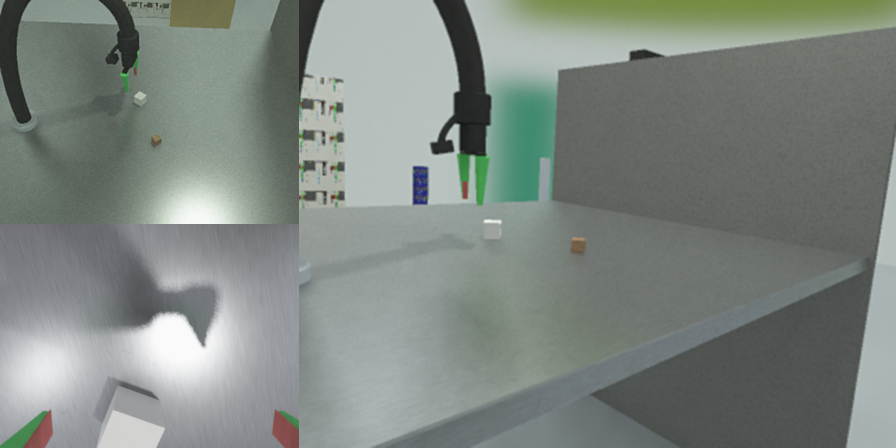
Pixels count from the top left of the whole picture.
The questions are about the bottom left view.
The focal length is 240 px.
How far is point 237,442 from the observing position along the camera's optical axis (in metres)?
0.193

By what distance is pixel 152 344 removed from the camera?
0.560 feet

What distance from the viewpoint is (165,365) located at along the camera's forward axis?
175 millimetres

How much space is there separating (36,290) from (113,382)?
0.275ft

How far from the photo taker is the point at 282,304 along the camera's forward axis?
16.9 centimetres

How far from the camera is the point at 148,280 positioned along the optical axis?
0.526 feet

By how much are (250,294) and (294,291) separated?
30 mm

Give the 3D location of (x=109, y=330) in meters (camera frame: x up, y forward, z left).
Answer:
(0.004, 0.167, 0.028)

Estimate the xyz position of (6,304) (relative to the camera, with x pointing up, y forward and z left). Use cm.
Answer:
(2.2, 15.9, 9.9)

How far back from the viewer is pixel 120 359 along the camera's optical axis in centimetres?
17.2

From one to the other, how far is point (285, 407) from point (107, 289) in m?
0.159

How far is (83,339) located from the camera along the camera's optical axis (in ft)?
0.550

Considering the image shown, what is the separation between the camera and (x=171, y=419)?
0.609 feet

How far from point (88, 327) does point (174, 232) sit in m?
0.086
